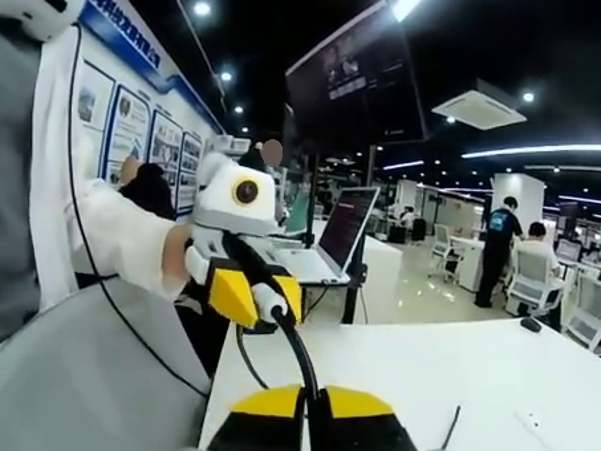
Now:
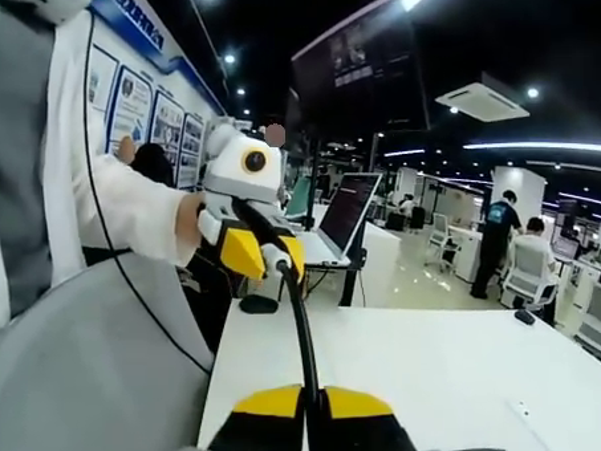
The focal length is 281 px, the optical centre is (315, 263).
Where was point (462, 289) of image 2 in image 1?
[466, 299]
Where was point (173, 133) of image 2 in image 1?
[172, 152]
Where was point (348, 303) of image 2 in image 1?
[349, 320]
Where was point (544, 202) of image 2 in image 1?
[545, 206]
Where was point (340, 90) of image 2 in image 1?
[335, 104]
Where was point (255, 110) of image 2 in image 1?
[253, 127]
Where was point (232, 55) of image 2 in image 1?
[229, 72]
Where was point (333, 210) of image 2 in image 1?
[332, 226]
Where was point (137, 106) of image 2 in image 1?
[135, 126]
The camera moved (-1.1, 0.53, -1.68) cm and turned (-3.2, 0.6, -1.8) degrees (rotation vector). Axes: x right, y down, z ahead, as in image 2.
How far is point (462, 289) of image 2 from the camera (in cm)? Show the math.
Match in image 1: (466, 299)
Lens distortion: too large to triangulate
Depth by eye ~ 362.1 cm
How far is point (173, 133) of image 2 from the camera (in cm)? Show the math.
Match in image 1: (172, 152)
Lens distortion: too large to triangulate
Depth by eye ~ 278.0 cm
